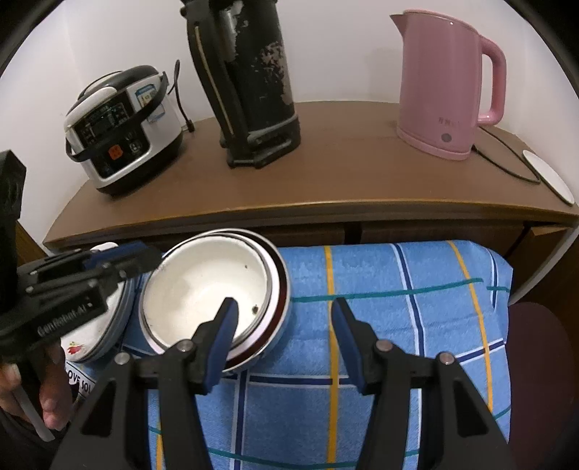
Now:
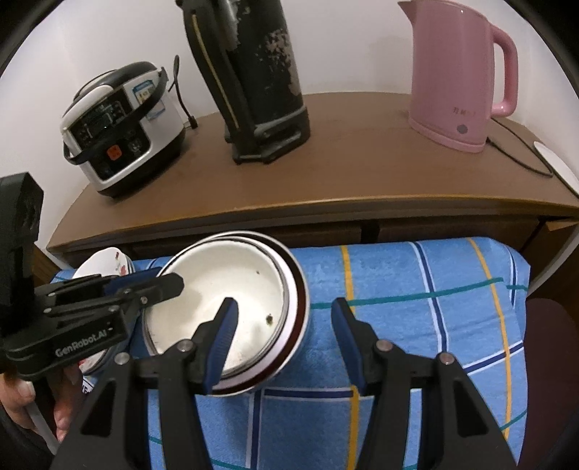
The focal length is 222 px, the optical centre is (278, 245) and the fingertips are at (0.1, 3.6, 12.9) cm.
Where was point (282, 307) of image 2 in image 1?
[265, 297]
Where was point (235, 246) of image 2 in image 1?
[226, 242]
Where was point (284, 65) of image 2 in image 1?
[277, 76]
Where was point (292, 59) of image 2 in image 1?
[285, 70]
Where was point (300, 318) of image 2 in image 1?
[281, 308]
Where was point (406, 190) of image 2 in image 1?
[387, 194]
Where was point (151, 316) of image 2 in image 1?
[144, 305]
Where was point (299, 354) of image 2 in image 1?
[282, 343]
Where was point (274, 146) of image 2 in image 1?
[265, 152]
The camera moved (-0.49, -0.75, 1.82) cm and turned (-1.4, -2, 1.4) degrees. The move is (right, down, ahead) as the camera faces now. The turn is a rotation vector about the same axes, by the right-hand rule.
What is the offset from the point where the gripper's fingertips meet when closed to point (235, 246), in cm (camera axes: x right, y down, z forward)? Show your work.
In image 1: (226, 242)
Lens distortion: small
Without the rotation = (226, 242) rotated by (1.4, 2, -1.4) degrees = (234, 238)
Parallax in y = 238 − 246 = -8 px, too small to triangulate
Depth ≈ 16.8 cm
Right of the camera = (x − centre x) × depth / focal length = (235 − 278) × 16.8 / 222 = -3.3 cm
Down from the camera = (y − centre y) × depth / focal length = (246 − 245) × 16.8 / 222 = 0.1 cm
Offset = (right, down, depth) − fingertips = (-3.3, 0.1, 16.8) − (0.1, 3.6, 12.9) = (-3.4, -3.5, 3.9) cm
If I closed now, would that point be between the fingertips? no
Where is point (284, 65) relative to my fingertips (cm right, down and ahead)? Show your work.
In image 1: (277, 76)
Lens distortion: too large to triangulate
Depth ≈ 18.9 cm
Right of the camera ≈ 0.6 cm
Down from the camera ≈ -20.5 cm
Offset = (right, down, depth) − fingertips = (0.6, -20.5, 18.9) − (0.1, 3.6, 12.9) = (0.5, -24.1, 6.0) cm
If I closed now, would that point be between the fingertips? no
